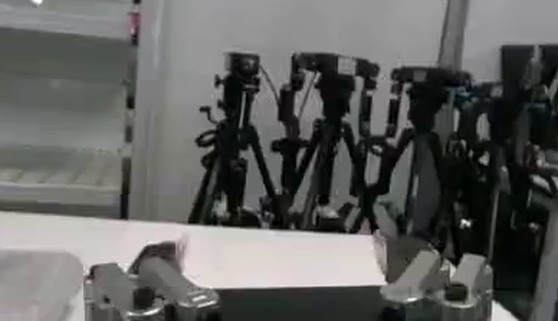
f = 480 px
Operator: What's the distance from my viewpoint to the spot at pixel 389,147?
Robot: Roughly 1.44 m.
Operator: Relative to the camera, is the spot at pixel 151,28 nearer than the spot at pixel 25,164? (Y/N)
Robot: N.
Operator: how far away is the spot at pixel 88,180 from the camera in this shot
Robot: Roughly 1.13 m.
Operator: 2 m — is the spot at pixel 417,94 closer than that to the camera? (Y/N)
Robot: Y.
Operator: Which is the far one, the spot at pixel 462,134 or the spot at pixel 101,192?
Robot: The spot at pixel 462,134.
